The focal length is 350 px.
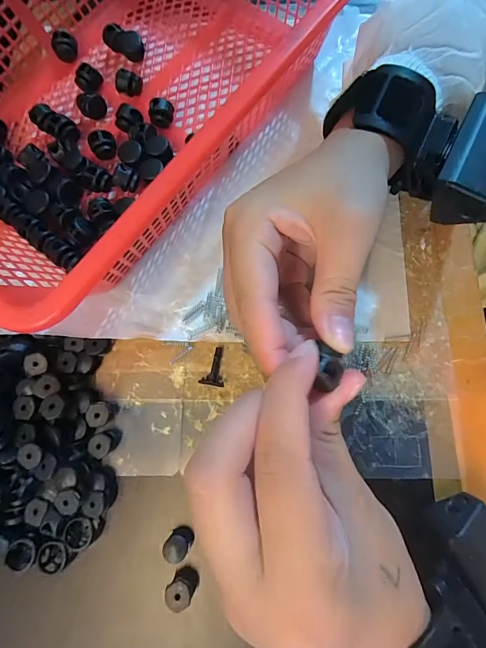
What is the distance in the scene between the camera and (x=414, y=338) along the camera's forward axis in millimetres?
212

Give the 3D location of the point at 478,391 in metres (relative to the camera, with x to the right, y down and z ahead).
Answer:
(0.141, 0.040, 0.202)

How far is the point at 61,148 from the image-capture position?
24.2 cm

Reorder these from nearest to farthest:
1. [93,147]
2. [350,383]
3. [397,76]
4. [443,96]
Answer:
1. [350,383]
2. [397,76]
3. [443,96]
4. [93,147]

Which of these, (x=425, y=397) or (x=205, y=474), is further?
(x=425, y=397)

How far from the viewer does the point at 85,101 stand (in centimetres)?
24.7

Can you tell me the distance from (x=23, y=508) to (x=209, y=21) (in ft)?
1.165

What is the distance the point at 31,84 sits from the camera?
27.4cm

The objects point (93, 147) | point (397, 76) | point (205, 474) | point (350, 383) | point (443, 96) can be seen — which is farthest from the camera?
point (93, 147)

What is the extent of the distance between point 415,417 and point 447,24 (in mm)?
221

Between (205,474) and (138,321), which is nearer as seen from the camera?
(205,474)

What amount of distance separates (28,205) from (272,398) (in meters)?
0.218

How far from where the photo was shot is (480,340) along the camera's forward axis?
0.207 meters

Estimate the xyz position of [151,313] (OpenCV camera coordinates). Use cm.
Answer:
(-5.8, -0.8, 23.5)

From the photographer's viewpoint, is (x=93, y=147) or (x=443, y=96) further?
(x=93, y=147)

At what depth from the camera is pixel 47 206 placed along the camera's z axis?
23.8cm

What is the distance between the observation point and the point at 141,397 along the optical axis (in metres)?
0.227

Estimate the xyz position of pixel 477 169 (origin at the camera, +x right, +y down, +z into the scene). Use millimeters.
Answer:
(122, -80, 166)

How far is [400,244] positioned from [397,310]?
1.78 inches

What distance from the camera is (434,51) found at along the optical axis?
6.76 inches

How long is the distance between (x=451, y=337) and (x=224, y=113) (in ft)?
0.603

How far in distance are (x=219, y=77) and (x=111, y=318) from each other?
19.5 centimetres

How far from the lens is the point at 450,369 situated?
206mm
